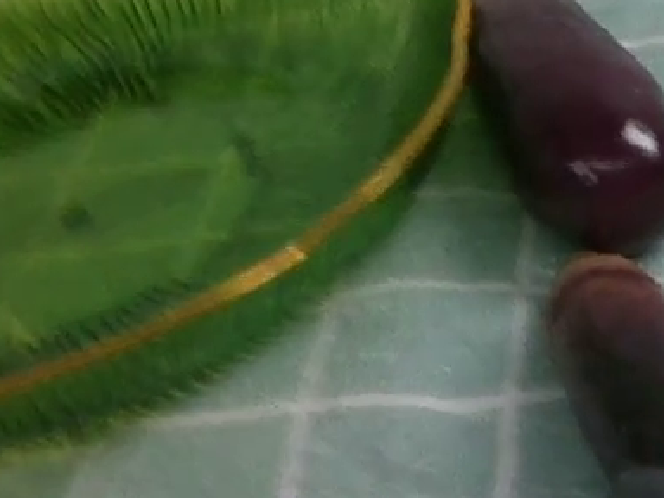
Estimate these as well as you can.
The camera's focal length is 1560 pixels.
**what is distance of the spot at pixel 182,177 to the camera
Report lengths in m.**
Approx. 0.474 m

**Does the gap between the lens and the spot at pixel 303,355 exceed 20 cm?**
Yes

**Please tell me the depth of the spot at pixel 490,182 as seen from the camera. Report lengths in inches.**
Approx. 17.0 in

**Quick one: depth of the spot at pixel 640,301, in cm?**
Approx. 32.7 cm

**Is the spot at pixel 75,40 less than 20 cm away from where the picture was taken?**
No

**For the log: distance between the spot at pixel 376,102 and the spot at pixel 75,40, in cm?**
Approx. 11.7 cm

